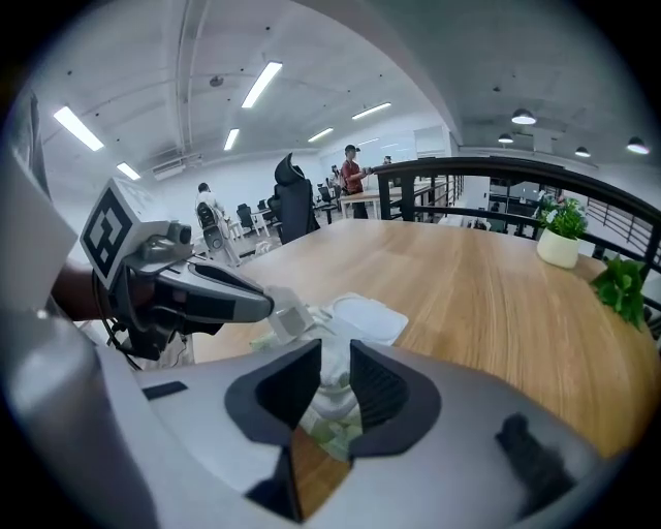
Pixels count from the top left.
Is it pixel <289, 200> or the open lid seen at <368, 319> that's closer to the camera? Use a full sentence. Weighing pixel <289, 200> against the open lid seen at <368, 319> for camera distance, the nearer is the open lid seen at <368, 319>.
Depth reading at pixel <349, 301>? Tell me briefly. From the lens, pixel <349, 301> is about 21 cm away.
Is it pixel <325, 127> or pixel <257, 260> that's farther from the camera? Use a full sentence. Of pixel <325, 127> and pixel <257, 260>, the one farther from the camera is pixel <325, 127>.
Which one's nearer, pixel <258, 132> or pixel <276, 206>? Use a full sentence. Comparing how far pixel <258, 132> and pixel <276, 206> are from the camera, the nearer is pixel <276, 206>.
What's the distance to pixel <346, 122> from the camera position? Use a full sentence. The estimated depth of pixel <346, 122> from the camera is 417 cm.
Please estimate how far the open lid seen at <368, 319> lies from pixel <276, 206>. Use a full sentence. The direct distance between the open lid seen at <368, 319> and pixel <276, 206> works out to 176 cm.
Tell me how far it is between pixel <349, 301> and pixel <346, 122>. Use a full sentence. A straight line from pixel <349, 301> to pixel <346, 122> would be 627 cm long.
How far does pixel <258, 132> sit from pixel <289, 200>? Tell me briefly. The distance from pixel <289, 200> to pixel <258, 132> is 551 cm.
